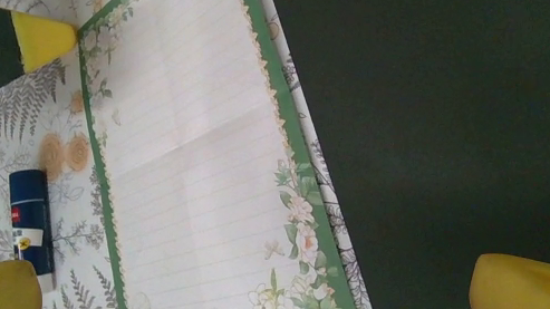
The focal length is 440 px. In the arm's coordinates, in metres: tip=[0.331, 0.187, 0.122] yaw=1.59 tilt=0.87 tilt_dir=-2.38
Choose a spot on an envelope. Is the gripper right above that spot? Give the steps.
Envelope: pixel (449, 70)
Going straight down, the gripper lands at: (419, 232)
Gap right in the image ≈ 0.017 m
Gap up in the image ≈ 0.064 m
Image right, in the arm's axes = (cos(yaw), sin(yaw)) = (cos(1.59), sin(1.59)) = (-0.019, 1.000)
Image up, in the arm's axes = (-sin(yaw), cos(yaw)) = (-1.000, -0.019)
Move = gap right · image right + gap up · image up = 0.017 · (-0.019, 1.000) + 0.064 · (-1.000, -0.019) = (-0.064, 0.016) m
New position = tip + move = (0.331, 0.187) + (-0.064, 0.016) = (0.267, 0.203) m
Length of the move = √((-0.064)² + 0.016²) = 0.066 m
Lined up (within 0.02 m)? 0.066 ≥ 0.02, so no
